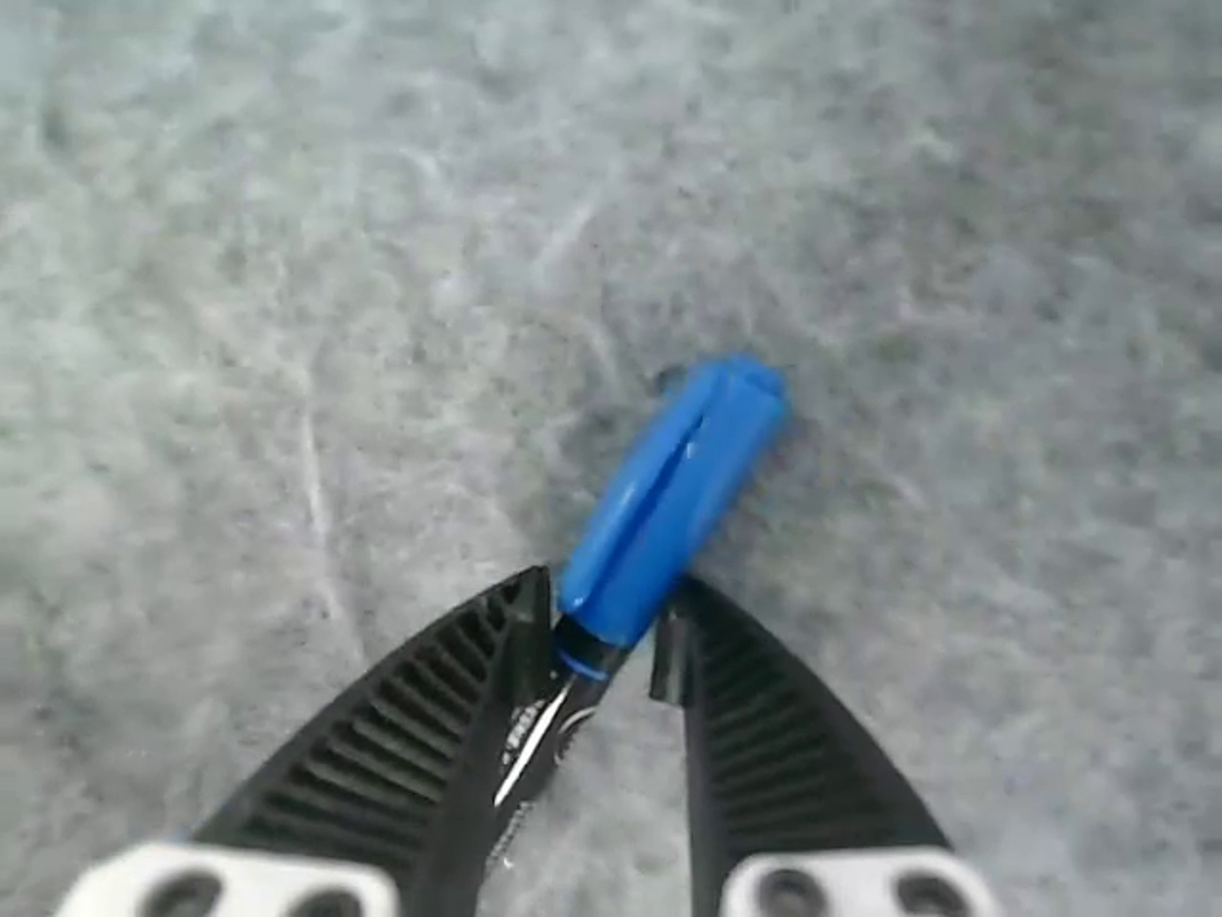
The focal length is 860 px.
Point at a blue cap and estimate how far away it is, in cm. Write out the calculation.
Pixel: (684, 469)
Edges: (582, 626), (757, 361)
Apparent size = √((757 − 582)² + (626 − 361)²) = 318 px
Real size ≈ 4.3 cm
Distance from the camera = focal length × real size ÷ apparent size = 860 × 4.3 ÷ 318 = 11.6 cm
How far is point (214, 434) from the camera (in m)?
0.126
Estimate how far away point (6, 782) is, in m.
0.144
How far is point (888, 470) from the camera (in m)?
0.112
